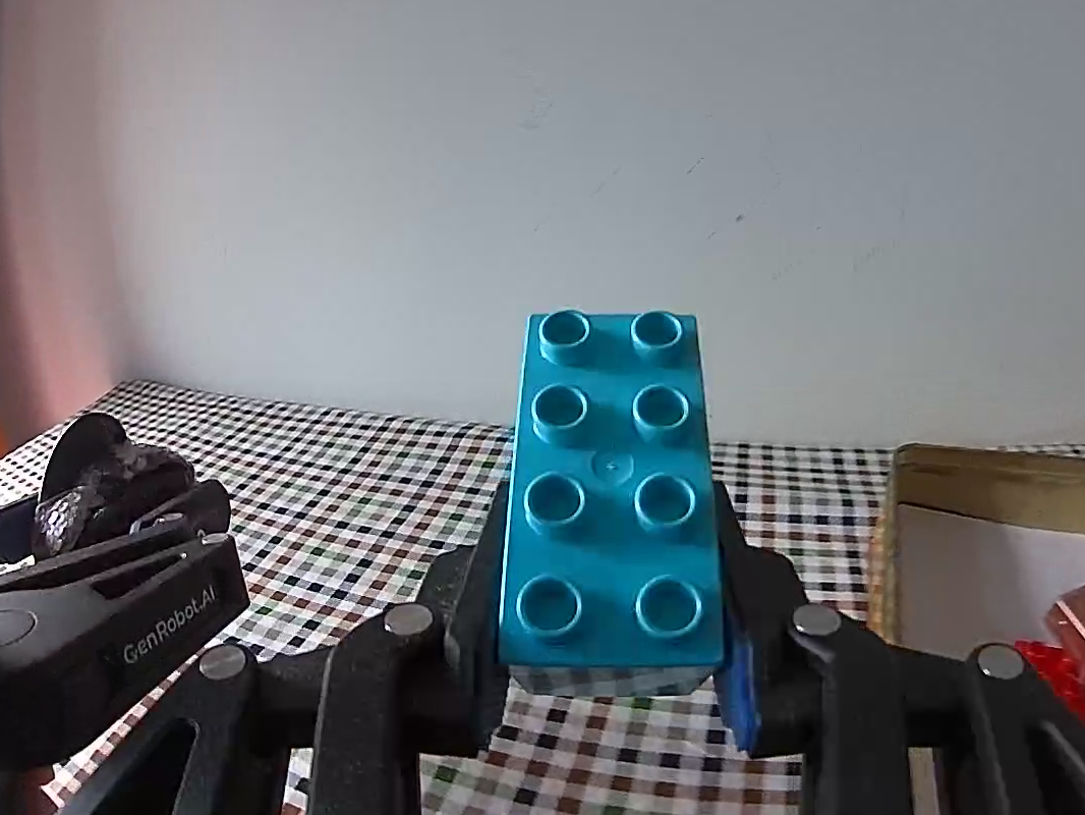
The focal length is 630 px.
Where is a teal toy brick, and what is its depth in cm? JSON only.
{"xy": [612, 581], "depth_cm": 8.9}
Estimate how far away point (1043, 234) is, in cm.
35.3
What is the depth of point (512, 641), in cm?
8.2
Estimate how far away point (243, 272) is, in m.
0.492
